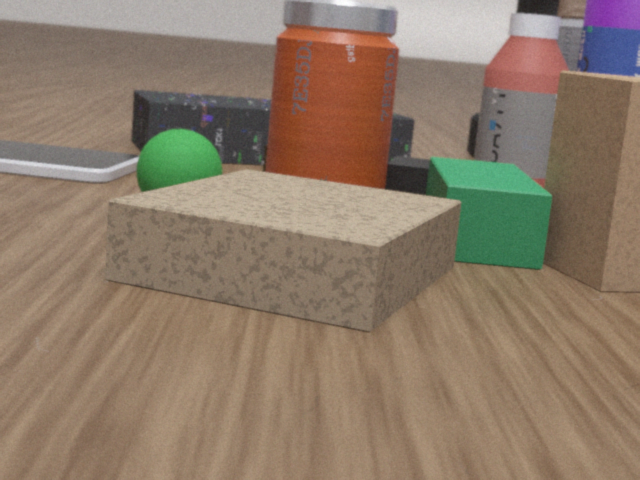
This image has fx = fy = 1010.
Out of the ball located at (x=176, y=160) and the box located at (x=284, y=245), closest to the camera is the box.
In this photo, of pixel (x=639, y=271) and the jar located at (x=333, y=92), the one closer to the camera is pixel (x=639, y=271).
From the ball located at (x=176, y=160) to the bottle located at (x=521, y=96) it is 24 centimetres.
